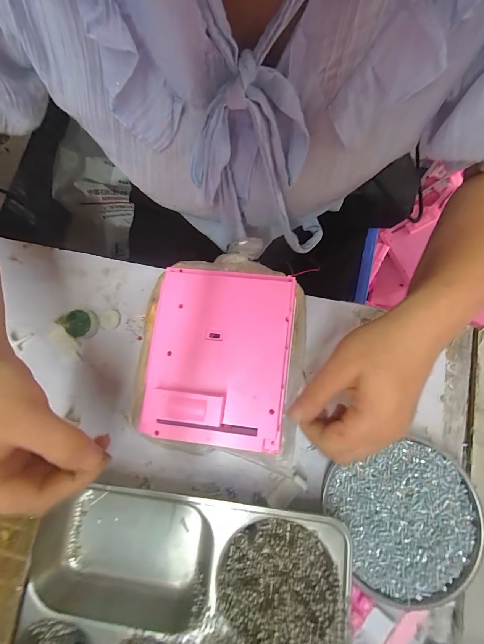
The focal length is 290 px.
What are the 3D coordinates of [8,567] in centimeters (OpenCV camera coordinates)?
(-20.1, 21.2, 24.8)

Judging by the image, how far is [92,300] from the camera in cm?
33.7

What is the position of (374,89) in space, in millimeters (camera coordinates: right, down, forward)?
(88, -155, 191)

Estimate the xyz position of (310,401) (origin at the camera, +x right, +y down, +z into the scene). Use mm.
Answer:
(53, 61, 221)

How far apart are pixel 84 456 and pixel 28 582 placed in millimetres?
179

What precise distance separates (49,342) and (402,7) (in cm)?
40.1

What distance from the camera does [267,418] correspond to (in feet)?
0.805

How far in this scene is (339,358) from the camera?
0.215 m

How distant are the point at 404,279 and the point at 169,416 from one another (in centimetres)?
67.9

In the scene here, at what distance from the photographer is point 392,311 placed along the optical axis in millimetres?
212

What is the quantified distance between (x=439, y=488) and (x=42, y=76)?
0.442 meters

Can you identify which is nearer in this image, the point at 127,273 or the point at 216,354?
the point at 216,354

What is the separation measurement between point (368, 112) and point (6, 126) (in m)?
0.279

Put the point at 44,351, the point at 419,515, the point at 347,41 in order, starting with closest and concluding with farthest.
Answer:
1. the point at 347,41
2. the point at 419,515
3. the point at 44,351

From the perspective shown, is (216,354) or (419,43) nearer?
(419,43)

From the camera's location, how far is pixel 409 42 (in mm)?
168

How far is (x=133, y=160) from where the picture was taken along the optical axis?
0.779 feet

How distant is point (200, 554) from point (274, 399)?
16.8 cm

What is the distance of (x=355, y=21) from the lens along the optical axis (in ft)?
0.511

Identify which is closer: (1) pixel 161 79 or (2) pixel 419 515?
(1) pixel 161 79

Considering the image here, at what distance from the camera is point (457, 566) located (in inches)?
9.73

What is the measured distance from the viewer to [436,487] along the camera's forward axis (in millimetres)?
261

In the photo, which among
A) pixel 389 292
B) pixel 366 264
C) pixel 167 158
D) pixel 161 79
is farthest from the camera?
pixel 389 292
